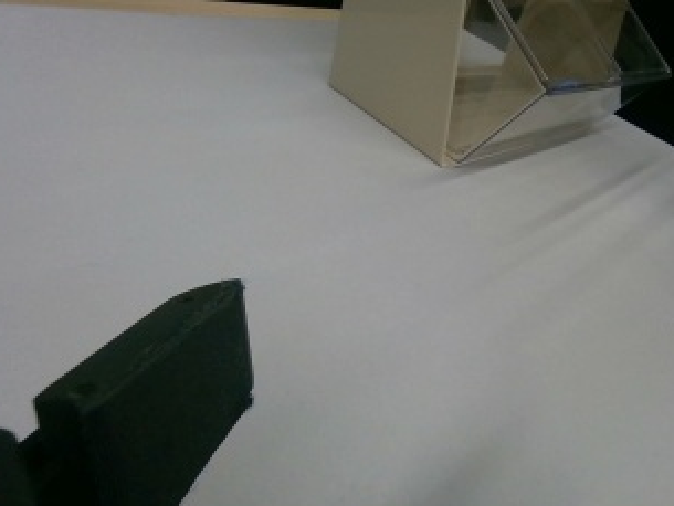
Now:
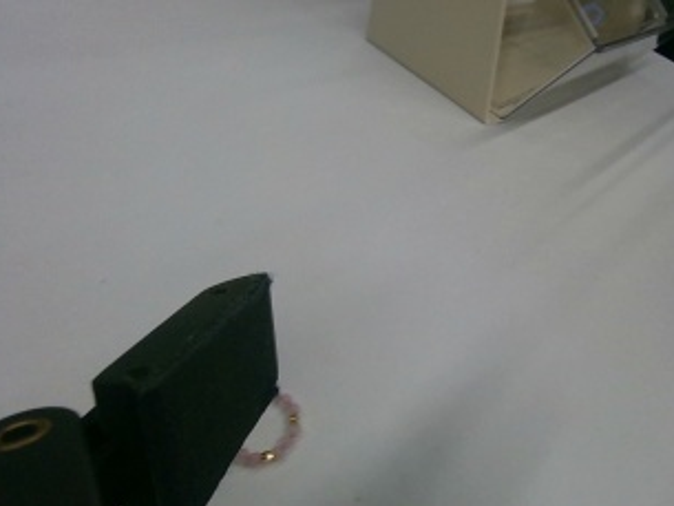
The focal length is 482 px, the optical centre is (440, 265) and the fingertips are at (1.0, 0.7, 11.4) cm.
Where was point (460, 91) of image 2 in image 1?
[417, 134]
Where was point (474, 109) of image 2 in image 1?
[430, 151]
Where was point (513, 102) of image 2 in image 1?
[470, 147]
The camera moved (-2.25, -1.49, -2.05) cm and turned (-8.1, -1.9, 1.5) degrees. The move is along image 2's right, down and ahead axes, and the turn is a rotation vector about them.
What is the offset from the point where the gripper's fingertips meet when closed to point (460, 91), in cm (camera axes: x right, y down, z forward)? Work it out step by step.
In image 1: (417, 134)
Lens distortion: small
Corrected for the turn = (417, 134) rotated by (8.1, 1.9, -1.5) degrees = (428, 58)
Disparity in y = 58 - 91 = -33 px
Pixels from centre = 58 - 265 = -207 px
Depth = (focal length * move down - pixels from centre * move ahead) / disparity = (482 * (-1.49) - (-207) * (-2.05)) / (-33) = (-718.18 - 424.35) / (-33) = -1142.53 / (-33) = 34.6 cm
Right of the camera = (x - centre x) * depth / focal length = (460 - 440) * 34.6 / 482 = 1.4 cm
Down from the camera = (y - centre y) * depth / focal length = (91 - 265) * 34.6 / 482 = -12.5 cm
From the fingertips = (right, down, depth) - fingertips = (1.4, -12.5, 34.6) - (1.0, 0.7, 11.4) = (0.4, -13.2, 23.2) cm
Between the fingers? no
